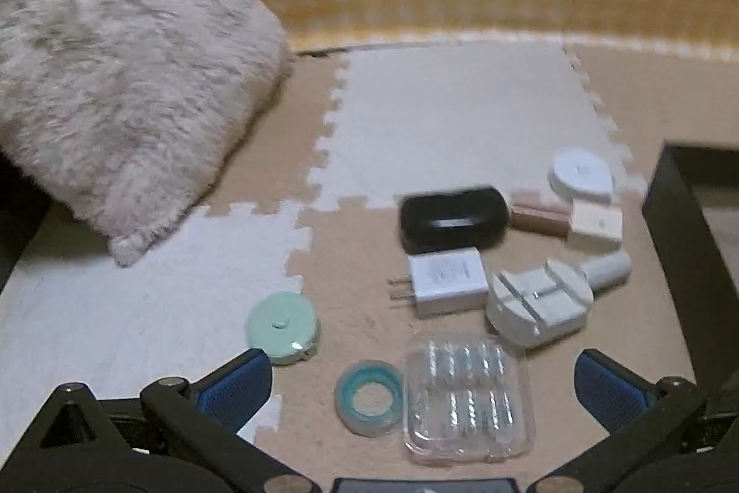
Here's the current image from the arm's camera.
Input: Name the side of the mint round tape measure where the white round disc isn't, left or right.
[A] left [B] right
Output: A
Input: Starting at the white round disc in the picture, which horizontal direction leads toward the mint round tape measure, right or left?
[A] right [B] left
Output: B
